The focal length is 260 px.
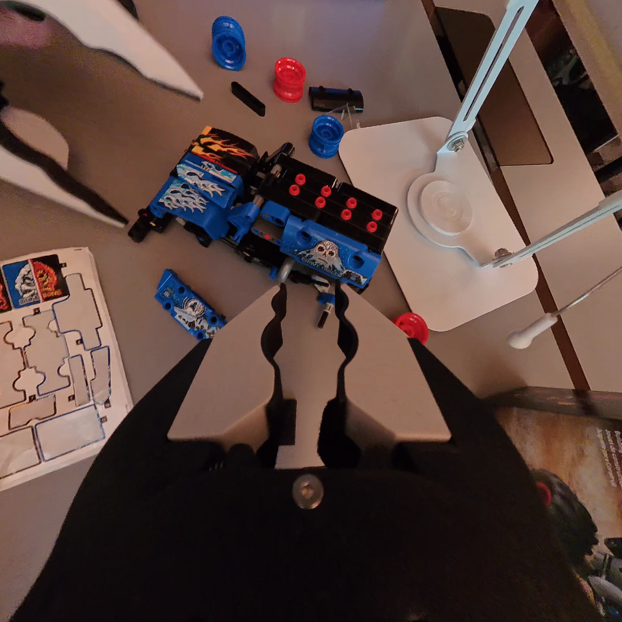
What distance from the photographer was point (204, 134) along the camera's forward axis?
17.4 cm

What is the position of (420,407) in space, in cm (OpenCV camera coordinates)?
(2.9, 2.6, 7.0)

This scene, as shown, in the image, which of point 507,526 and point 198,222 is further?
point 198,222

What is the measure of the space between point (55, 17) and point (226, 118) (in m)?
0.15

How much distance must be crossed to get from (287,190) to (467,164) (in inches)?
10.31

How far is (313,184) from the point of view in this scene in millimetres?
150

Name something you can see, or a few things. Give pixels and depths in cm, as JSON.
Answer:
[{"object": "sticker sheet", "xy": [51, 353], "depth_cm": 17.5}, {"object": "loose blue panel", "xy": [188, 305], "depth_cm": 19.0}, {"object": "black beam", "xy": [248, 98], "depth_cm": 24.9}, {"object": "small axle", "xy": [326, 308], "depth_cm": 21.7}]

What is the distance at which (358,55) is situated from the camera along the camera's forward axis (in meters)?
0.31

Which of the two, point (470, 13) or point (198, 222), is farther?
point (470, 13)

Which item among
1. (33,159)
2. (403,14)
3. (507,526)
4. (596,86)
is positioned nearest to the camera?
(507,526)

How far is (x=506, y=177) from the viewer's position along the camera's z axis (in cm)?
31.3

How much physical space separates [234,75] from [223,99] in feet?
0.11

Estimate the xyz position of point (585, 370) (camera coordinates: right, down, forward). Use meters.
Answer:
(0.286, 0.062, 0.272)

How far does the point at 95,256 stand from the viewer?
195 mm

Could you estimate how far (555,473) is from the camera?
0.560 ft

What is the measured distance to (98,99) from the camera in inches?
8.80

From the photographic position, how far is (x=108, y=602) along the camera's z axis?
0.04 metres

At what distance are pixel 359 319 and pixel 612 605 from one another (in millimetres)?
220
